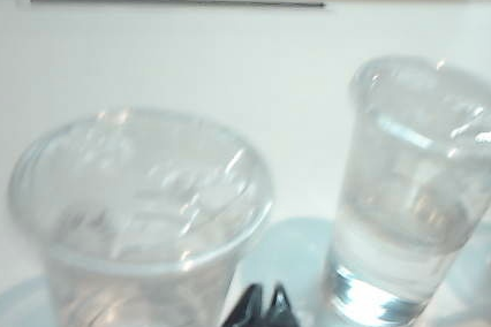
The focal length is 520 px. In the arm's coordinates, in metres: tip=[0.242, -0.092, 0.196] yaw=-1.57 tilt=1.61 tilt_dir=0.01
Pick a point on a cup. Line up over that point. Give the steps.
Cup: at (140, 204)
Where the gripper would land: below the picture
Gap right in the picture ≈ -0.048 m
Gap up in the picture ≈ 0.086 m
Picture right, in the arm's axes = (cos(yaw), sin(yaw)) = (cos(-1.57), sin(-1.57)) = (0.001, -1.000)
Picture up, in the arm's axes = (-sin(yaw), cos(yaw)) = (1.000, 0.001)
Move = gap right × picture right + gap up × picture up = -0.048 × (0.001, -1.000) + 0.086 × (1.000, 0.001) = (0.086, 0.048) m
New position = tip + move = (0.242, -0.092) + (0.086, 0.048) = (0.328, -0.044) m
Distance to move = √(0.086² + 0.048²) = 0.098 m
Lined up to begin with (within 0.02 m)? 0.098 ≥ 0.02, so no
